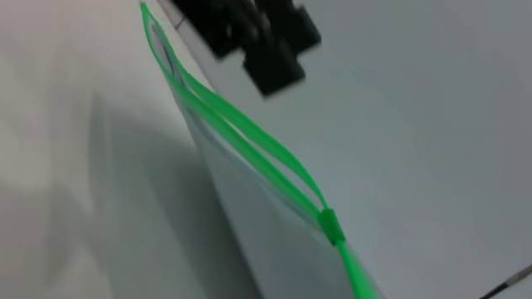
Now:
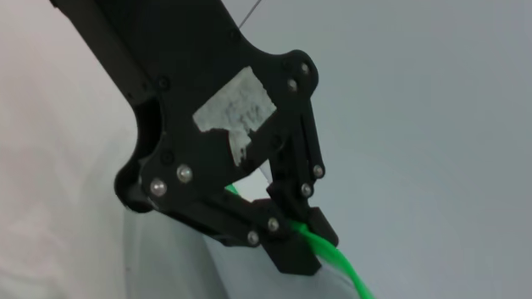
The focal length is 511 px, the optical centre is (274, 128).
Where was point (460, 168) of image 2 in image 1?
[439, 126]
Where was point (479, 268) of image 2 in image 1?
[448, 224]
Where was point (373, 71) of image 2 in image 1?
[360, 25]
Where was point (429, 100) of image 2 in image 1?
[415, 57]
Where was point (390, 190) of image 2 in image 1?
[367, 145]
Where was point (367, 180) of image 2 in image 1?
[344, 135]
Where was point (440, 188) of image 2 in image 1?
[417, 145]
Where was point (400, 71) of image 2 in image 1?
[387, 27]
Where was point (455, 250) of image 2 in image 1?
[427, 206]
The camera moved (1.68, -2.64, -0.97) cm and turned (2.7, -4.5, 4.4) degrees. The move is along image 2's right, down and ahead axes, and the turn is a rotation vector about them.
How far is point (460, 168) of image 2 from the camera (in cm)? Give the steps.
Same point in image 1: (439, 126)
Lens distortion: small
With the camera's turn undone = (439, 126) rotated by (-2.7, 4.5, -4.4) degrees = (485, 136)
Disparity in y = 136 - 168 = -32 px
Pixels from centre = 136 - 128 = 8 px
Depth = (focal length * move down - pixels from centre * move ahead) / disparity = (511 * (-2.64) - 8 * (-0.97)) / (-32) = (-1349.04 - (-7.76)) / (-32) = -1341.28 / (-32) = 41.9 cm
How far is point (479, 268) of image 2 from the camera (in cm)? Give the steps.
Same point in image 1: (448, 224)
Lens distortion: small
With the camera's turn undone = (448, 224) rotated by (-2.7, 4.5, -4.4) degrees = (504, 237)
Disparity in y = 237 - 268 = -31 px
Pixels from centre = 237 - 128 = 109 px
Depth = (focal length * move down - pixels from centre * move ahead) / disparity = (511 * (-2.64) - 109 * (-0.97)) / (-31) = (-1349.04 - (-105.73)) / (-31) = -1243.31 / (-31) = 40.1 cm
